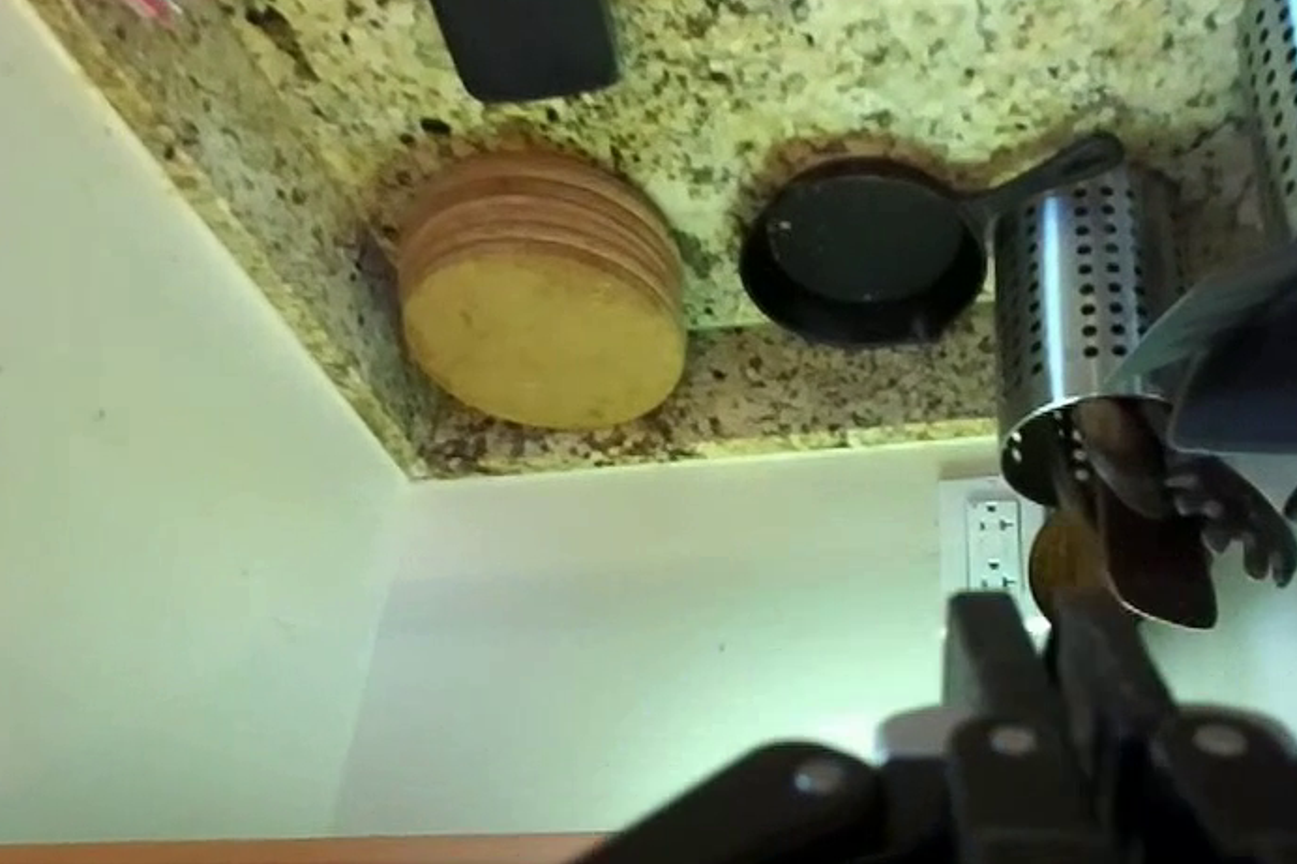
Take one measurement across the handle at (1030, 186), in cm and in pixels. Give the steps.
Real size ≈ 9.8 cm
Endpoints: (967, 220), (1117, 141)
Size in pixels = √((1117 - 967)² + (220 - 141)²) = 170 px
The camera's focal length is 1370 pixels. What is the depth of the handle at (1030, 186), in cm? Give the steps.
Distance = focal length · real size / size in pixels = 1370 · 9.8 / 170 = 79.0 cm
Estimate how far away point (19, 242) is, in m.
0.642
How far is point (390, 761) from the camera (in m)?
0.890
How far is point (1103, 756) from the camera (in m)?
0.143
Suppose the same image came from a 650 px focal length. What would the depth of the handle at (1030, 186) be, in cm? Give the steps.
Distance = focal length · real size / size in pixels = 650 · 9.8 / 170 = 37.5 cm
